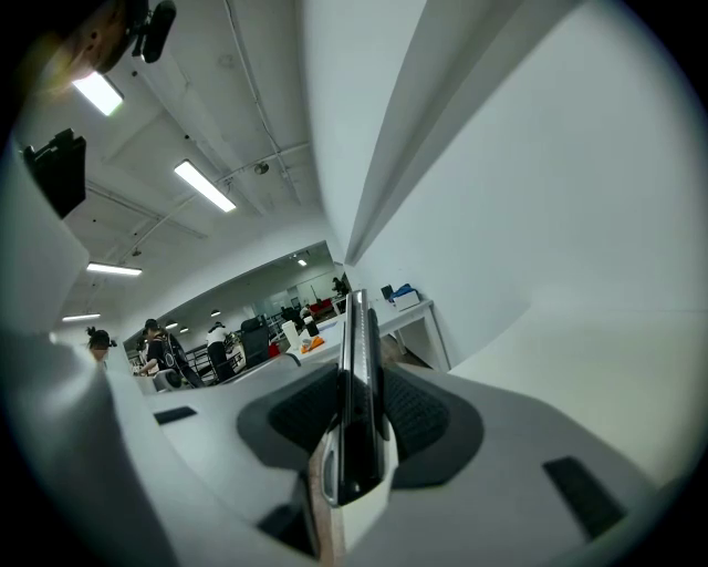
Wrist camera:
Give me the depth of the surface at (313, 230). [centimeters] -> Roughly 360.5 centimeters.
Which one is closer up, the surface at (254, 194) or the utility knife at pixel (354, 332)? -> The utility knife at pixel (354, 332).
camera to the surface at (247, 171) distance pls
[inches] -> Roughly 83.6 inches.
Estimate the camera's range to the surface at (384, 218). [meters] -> Roughly 1.166 meters.
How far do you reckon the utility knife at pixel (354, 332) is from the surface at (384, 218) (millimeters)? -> Roughly 1174 millimeters.
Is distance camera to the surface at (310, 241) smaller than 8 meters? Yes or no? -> Yes.
